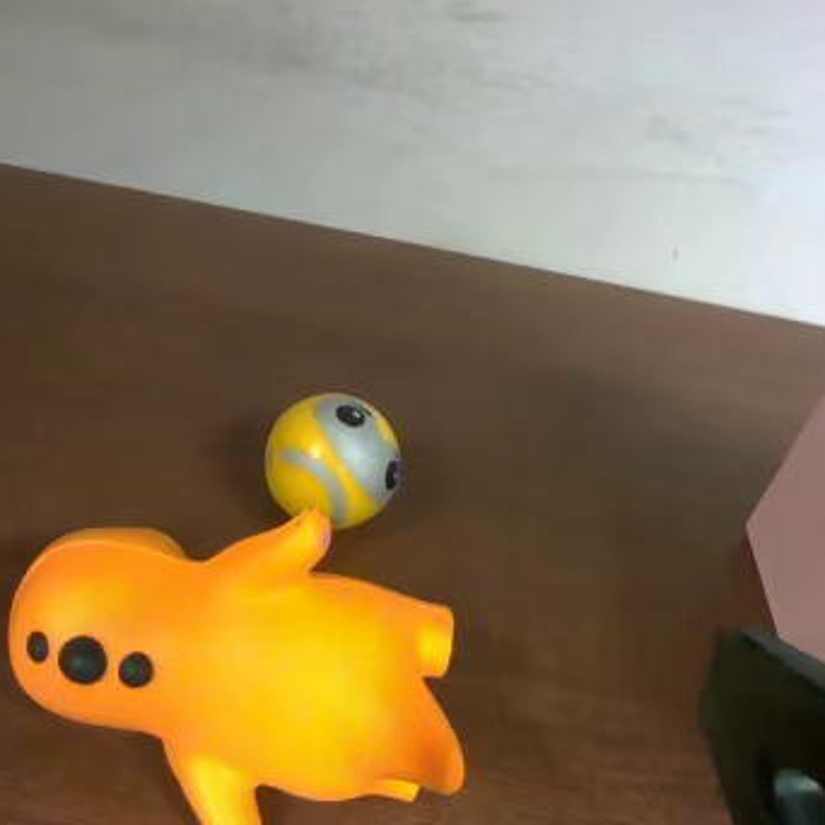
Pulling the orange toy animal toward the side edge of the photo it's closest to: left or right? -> Left
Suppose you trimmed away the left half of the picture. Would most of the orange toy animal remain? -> No
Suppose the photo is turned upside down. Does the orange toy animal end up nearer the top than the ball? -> Yes
